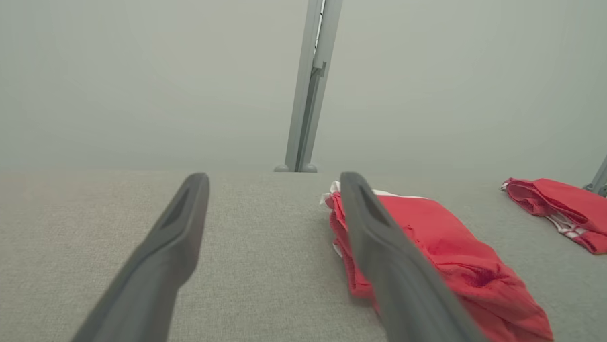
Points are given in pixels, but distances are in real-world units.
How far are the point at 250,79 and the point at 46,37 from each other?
1.373 ft

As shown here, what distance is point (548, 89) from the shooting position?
3.037 ft

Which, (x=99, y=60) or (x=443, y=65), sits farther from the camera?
(x=443, y=65)

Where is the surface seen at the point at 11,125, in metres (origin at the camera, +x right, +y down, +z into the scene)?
(-0.633, -0.097, 0.651)

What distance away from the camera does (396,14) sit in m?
0.749

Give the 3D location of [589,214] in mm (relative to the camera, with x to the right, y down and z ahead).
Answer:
(388, 59, 459)

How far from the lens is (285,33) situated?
0.710 metres

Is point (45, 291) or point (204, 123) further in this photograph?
point (204, 123)

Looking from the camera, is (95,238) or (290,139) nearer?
(95,238)

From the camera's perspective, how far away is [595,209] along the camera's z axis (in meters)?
0.480

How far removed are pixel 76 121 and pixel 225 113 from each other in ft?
1.072

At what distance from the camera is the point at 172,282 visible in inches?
2.80

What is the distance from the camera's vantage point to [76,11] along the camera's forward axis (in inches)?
23.28

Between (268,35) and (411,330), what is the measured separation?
2.375ft

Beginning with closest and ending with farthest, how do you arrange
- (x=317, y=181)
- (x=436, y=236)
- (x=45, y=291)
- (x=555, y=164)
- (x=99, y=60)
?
(x=45, y=291), (x=436, y=236), (x=317, y=181), (x=99, y=60), (x=555, y=164)

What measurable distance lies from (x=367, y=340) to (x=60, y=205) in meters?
0.337

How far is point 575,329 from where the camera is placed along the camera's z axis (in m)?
0.308

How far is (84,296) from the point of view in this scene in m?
0.240

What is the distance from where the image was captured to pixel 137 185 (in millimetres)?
403

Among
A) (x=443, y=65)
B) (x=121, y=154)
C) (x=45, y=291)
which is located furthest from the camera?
(x=443, y=65)

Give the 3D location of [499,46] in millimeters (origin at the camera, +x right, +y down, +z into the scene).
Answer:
(494, -314, 838)

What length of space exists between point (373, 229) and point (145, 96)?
73.4cm

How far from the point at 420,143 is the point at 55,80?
0.891 meters
